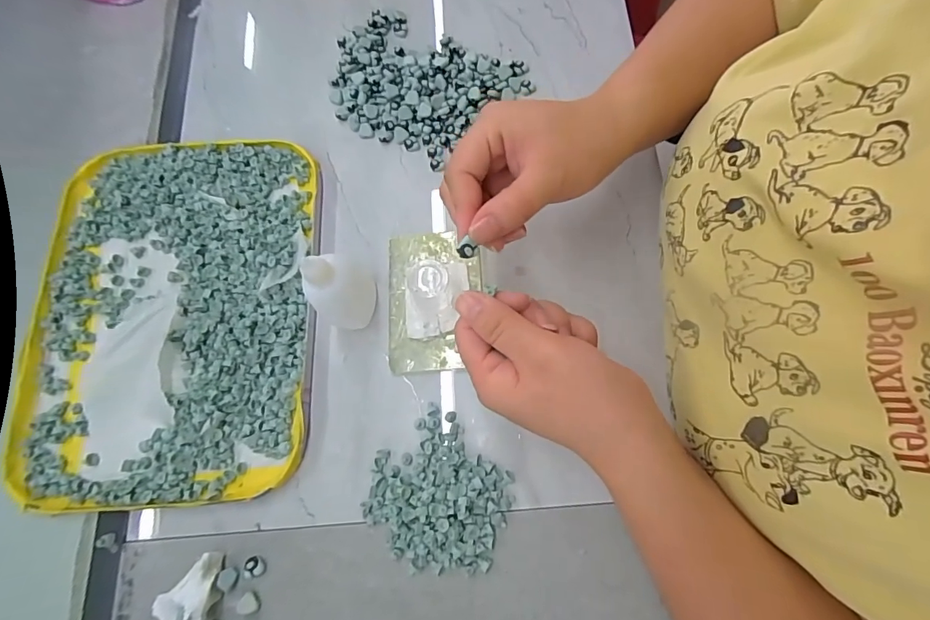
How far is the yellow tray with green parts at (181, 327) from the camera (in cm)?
33.5
